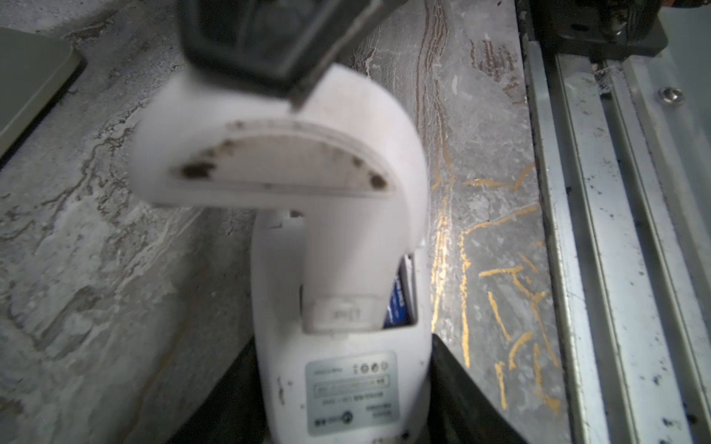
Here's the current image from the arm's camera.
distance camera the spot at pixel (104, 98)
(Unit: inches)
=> 5.6
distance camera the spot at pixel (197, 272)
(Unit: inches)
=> 4.3
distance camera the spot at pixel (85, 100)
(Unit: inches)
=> 5.6
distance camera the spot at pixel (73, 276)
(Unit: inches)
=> 4.3
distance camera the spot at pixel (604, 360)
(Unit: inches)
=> 3.9
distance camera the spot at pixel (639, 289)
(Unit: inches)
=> 4.3
